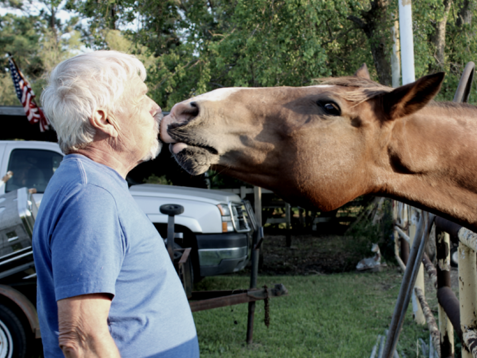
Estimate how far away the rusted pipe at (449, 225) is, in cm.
218.8
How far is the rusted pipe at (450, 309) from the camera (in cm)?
230.1
